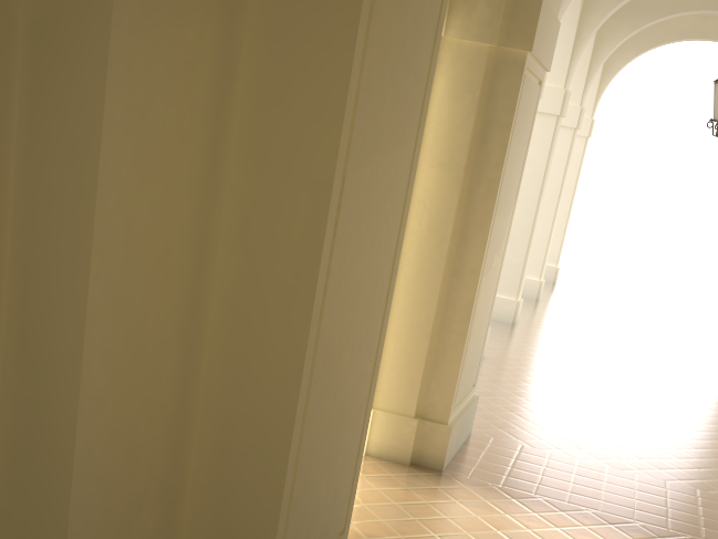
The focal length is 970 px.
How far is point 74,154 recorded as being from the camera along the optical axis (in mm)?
3202

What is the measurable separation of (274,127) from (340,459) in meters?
1.85

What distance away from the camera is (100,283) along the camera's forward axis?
330cm

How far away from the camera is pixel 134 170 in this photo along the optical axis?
134 inches

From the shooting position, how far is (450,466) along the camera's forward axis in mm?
8770

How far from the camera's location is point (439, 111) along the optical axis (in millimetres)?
8309

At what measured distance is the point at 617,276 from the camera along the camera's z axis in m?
29.9

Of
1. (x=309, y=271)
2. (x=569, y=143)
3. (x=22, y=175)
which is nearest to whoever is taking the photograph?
(x=22, y=175)

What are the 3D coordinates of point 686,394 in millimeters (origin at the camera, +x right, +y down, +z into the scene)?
(4799, 1802, 14006)

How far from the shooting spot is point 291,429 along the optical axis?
163 inches

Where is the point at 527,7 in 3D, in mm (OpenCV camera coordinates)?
(1325, -2010, 8120)

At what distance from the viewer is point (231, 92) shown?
13.2 feet

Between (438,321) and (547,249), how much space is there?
42.3ft

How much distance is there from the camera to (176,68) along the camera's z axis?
3.56 m

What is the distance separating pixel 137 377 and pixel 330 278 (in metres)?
0.97

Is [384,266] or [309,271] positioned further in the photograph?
[384,266]

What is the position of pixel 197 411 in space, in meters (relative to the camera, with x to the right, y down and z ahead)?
(-0.72, 0.62, 4.27)

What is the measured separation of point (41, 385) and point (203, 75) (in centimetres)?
128

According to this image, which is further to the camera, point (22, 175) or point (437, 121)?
point (437, 121)

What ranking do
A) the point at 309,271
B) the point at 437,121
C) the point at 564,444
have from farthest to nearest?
the point at 564,444, the point at 437,121, the point at 309,271

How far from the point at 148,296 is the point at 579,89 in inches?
712

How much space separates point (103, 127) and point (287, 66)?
105 centimetres
